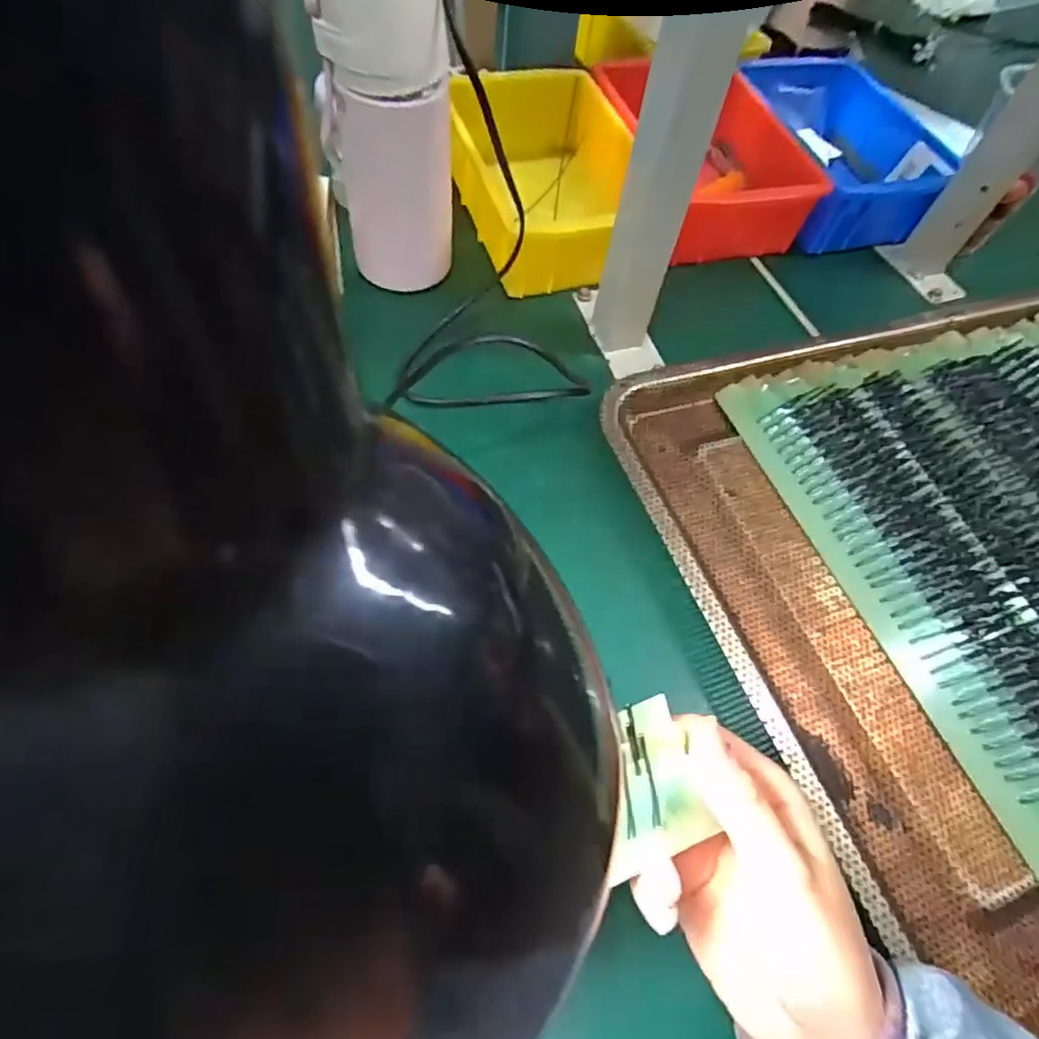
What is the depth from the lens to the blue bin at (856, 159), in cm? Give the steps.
Edge pixels: (741, 70), (957, 166)
Physical span across the view: about 21.2 cm
Span in pixels = sqrt((957 - 741)^2 + (166 - 70)^2) = 236 px
Focal length: about 640 px
Depth = focal length * physical span / span in pixels = 640 * 21.2 / 236 = 57.5 cm
